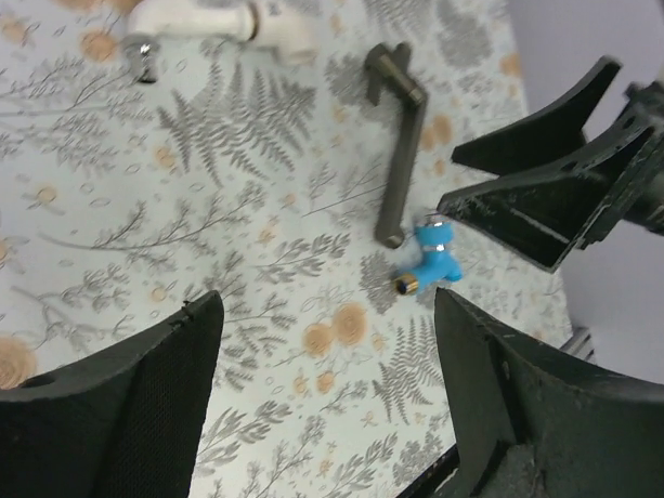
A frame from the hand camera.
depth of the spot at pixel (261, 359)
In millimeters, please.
333 millimeters or so.
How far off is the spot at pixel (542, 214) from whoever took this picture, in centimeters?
24.9 centimeters.
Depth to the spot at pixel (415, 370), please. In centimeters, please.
Looks like 44.9 centimeters.
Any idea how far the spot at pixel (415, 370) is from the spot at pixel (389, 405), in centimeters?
That's roughly 5.1 centimeters.
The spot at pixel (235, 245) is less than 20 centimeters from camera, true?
no
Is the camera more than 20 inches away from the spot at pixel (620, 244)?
yes
